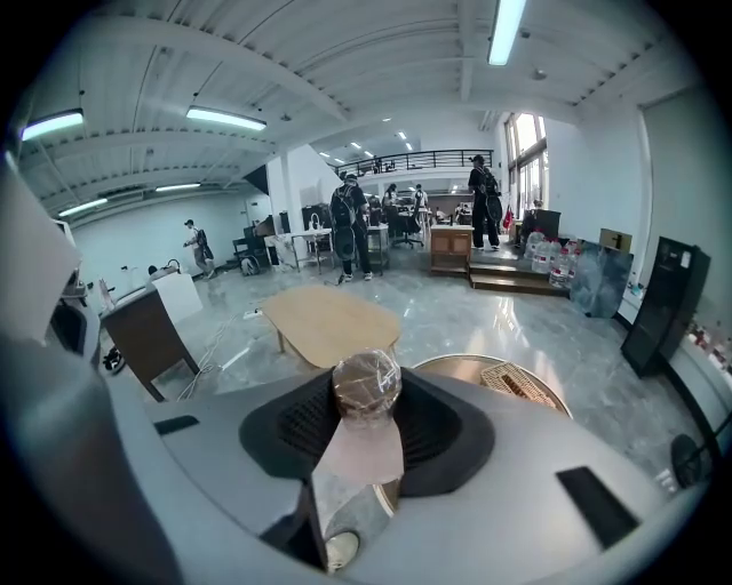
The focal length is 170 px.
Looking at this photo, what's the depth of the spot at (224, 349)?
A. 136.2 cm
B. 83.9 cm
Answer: A
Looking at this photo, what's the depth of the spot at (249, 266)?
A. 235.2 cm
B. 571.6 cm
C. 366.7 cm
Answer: C
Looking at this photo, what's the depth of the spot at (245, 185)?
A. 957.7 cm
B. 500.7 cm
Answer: B
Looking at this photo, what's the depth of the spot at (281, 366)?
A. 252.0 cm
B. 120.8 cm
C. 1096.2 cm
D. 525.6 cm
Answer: B
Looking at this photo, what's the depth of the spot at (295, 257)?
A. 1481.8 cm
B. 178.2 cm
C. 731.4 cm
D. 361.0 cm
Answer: D
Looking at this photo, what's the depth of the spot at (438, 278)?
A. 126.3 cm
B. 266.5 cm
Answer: B
